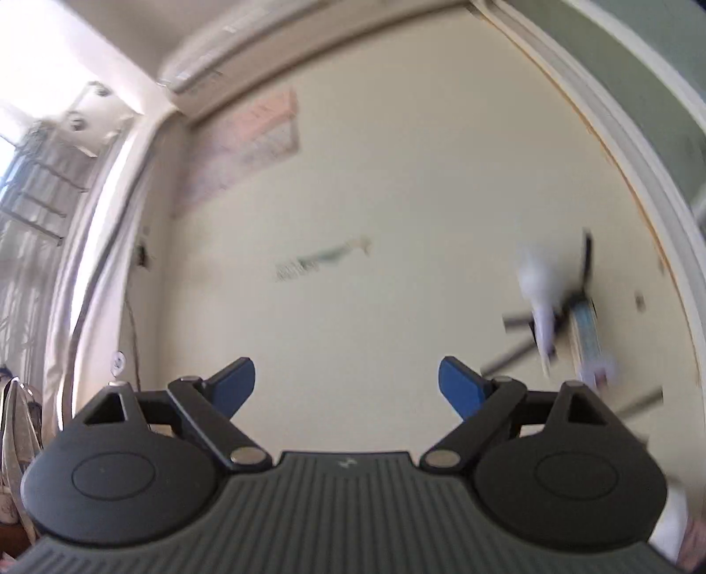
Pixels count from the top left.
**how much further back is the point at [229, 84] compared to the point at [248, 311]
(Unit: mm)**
122 millimeters

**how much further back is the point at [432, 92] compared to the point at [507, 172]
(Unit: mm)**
102 millimeters

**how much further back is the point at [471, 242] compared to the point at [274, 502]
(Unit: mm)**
492 millimeters

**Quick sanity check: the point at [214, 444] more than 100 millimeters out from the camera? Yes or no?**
no

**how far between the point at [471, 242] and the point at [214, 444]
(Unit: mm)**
543 millimeters

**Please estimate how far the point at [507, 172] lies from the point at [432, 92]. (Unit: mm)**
279 millimeters

